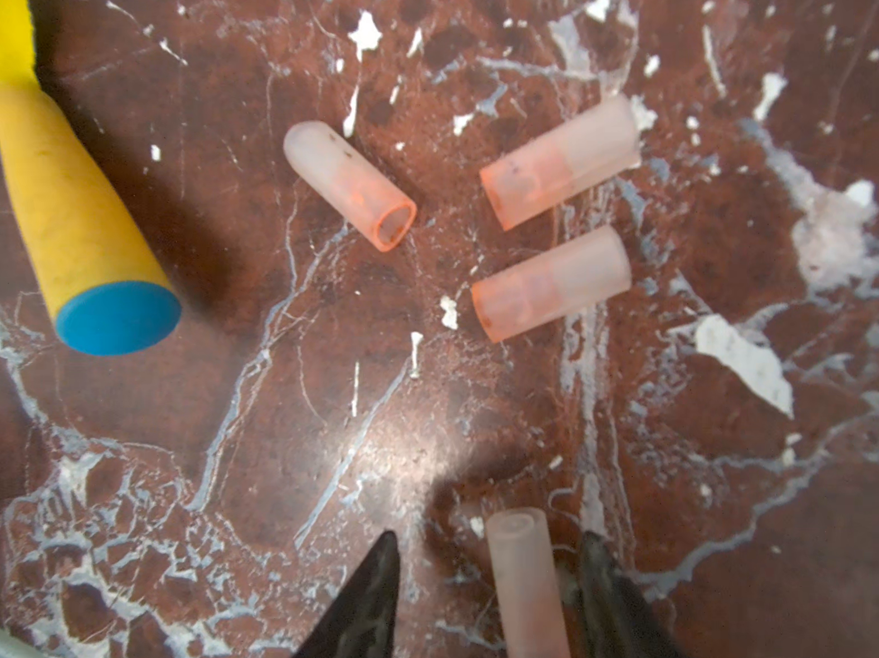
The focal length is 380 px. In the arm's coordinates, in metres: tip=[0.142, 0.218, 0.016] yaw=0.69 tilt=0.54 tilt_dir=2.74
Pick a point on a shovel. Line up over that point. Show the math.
Shovel: pixel (78, 200)
Spot straight below the gripper: (486, 534)
Offset right in the picture: about -0.111 m
Offset up in the picture: about 0.086 m
Picture right, in the arm's axes = (cos(yaw), sin(yaw)) = (cos(0.69), sin(0.69)) = (0.771, 0.637)
Picture up, in the arm's axes = (-sin(yaw), cos(yaw)) = (-0.637, 0.771)
Move = offset right * picture right + offset up * picture up = -0.111 * (0.771, 0.637) + 0.086 * (-0.637, 0.771) = (-0.140, -0.004) m
Target = tip + move = (0.142, 0.218) + (-0.140, -0.004) = (0.002, 0.214) m
Length of the move = sqrt((-0.140)^2 + (-0.004)^2) = 0.140 m
Lined up before the move (within 0.02 m)? 0.140 >= 0.02, so no
